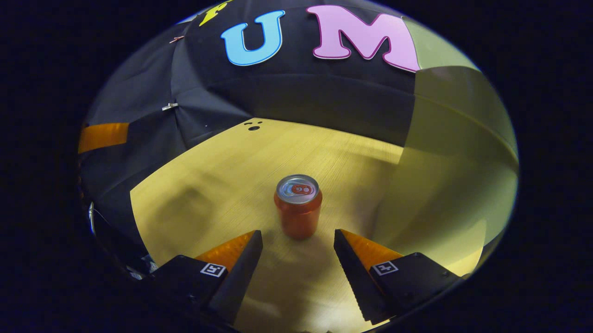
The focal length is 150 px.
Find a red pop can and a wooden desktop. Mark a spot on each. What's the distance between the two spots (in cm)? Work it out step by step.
Red pop can: pixel (298, 206), depth ~ 16.2 cm
Wooden desktop: pixel (208, 185), depth ~ 33.6 cm
Offset across the image ~ 22.9 cm
Depth offset = 33.6 - 16.2 = 17.4 cm
Straight-line distance = sqrt(offset across the image**2 + depth offset**2) = sqrt(22.9**2 + 17.4**2) = 28.8 cm
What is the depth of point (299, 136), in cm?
52.9
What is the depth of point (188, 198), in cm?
29.6
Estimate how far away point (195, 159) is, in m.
0.44
